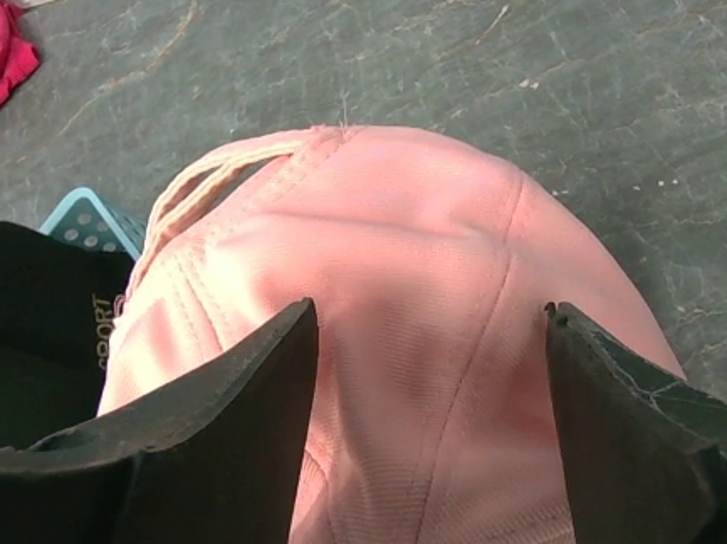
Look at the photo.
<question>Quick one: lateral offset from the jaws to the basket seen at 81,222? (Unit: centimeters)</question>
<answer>Left 24.3 centimeters.</answer>
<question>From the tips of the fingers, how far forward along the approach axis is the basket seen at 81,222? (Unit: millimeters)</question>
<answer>217 millimeters.</answer>
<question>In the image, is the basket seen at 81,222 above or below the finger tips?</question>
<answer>Above.</answer>
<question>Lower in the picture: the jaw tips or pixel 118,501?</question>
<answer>Pixel 118,501.</answer>
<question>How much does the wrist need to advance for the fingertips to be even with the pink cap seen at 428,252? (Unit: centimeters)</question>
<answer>1.9 centimeters.</answer>
